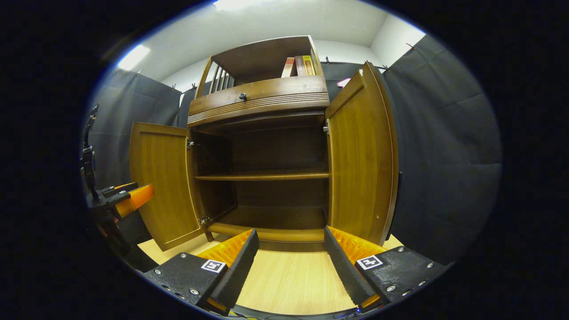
Between the spot at pixel (182,90) and the spot at pixel (209,110), the one closer to the camera is the spot at pixel (209,110).
Looking through the camera, the spot at pixel (297,141) is about 0.51 m away.
Between the spot at pixel (183,124) and the spot at pixel (190,138), the more distant from the lens is the spot at pixel (183,124).
Between the spot at pixel (212,73) and the spot at pixel (198,101), the greater distance from the camera belongs to the spot at pixel (212,73).
The Euclidean distance from the spot at pixel (209,110) to the spot at pixel (198,101) measures 0.06 m.
